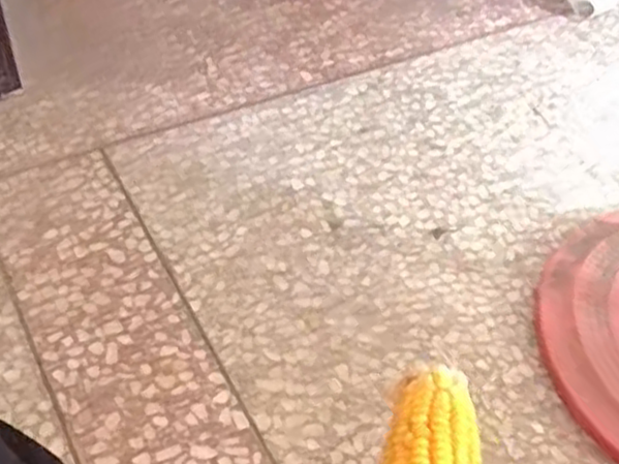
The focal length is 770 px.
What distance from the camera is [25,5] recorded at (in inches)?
43.25

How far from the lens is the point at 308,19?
48.17 inches

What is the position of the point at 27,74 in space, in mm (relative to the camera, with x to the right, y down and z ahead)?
(-388, -215, 1046)

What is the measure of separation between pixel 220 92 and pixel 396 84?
0.852 ft

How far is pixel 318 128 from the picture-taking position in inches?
42.09

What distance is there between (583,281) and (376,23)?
54.9 cm

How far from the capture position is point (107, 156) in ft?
3.31

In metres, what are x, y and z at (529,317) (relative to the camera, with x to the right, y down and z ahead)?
(0.256, 0.100, 0.911)

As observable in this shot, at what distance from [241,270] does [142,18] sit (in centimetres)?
48.4

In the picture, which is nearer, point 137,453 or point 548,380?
point 137,453

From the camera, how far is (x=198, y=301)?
0.88m

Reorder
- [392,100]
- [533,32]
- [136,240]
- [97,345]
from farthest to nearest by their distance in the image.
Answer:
[533,32], [392,100], [136,240], [97,345]

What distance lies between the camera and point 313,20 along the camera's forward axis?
1.22 m

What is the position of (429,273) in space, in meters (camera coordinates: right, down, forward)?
(0.144, 0.050, 0.942)

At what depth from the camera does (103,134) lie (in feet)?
3.39

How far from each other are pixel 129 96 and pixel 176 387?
1.494ft

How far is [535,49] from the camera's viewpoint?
122.8 centimetres

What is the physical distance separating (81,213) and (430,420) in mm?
701

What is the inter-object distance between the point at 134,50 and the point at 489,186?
54.8 centimetres

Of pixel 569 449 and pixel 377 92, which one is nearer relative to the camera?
pixel 569 449

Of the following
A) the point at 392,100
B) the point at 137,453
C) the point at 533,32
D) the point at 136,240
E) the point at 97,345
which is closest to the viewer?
the point at 137,453

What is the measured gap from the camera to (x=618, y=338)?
863 mm

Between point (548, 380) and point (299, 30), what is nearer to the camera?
point (548, 380)
